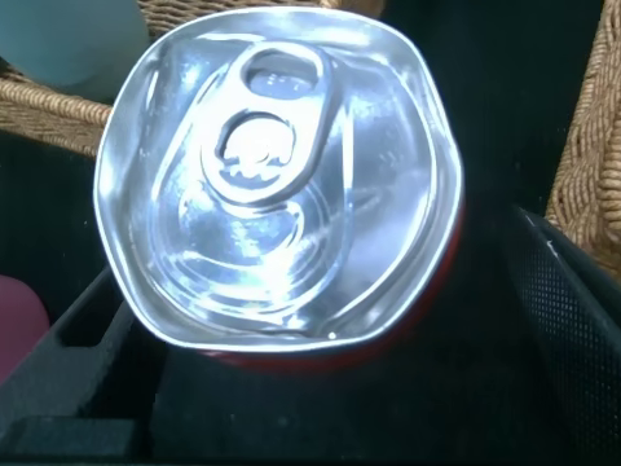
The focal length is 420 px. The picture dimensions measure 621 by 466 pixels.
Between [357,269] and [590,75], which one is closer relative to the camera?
[357,269]

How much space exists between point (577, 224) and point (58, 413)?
16.8 centimetres

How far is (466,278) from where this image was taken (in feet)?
0.597

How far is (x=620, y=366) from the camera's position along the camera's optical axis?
0.074m

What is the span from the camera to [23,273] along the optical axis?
23.2cm

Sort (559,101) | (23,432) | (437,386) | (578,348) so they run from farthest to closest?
(559,101), (437,386), (578,348), (23,432)

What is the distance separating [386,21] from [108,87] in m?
0.156

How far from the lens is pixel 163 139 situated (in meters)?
0.093

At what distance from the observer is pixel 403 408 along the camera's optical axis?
17.4cm

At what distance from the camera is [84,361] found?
0.075m

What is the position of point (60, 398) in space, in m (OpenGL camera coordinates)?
(-0.041, -0.027, -0.068)

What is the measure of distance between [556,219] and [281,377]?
137mm

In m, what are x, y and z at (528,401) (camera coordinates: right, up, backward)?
(0.087, -0.067, -0.164)

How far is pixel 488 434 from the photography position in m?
0.164

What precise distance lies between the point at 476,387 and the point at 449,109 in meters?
0.129

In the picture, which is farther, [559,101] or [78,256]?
[78,256]

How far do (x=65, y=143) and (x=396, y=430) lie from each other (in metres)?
0.232

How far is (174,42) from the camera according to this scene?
0.320ft

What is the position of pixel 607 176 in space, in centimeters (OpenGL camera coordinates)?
(8.8, 1.7, -12.2)

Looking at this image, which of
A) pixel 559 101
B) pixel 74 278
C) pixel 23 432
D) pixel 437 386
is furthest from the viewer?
pixel 74 278

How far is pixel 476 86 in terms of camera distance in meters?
0.206

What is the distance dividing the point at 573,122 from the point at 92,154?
250 millimetres

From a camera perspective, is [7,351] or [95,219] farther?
[95,219]
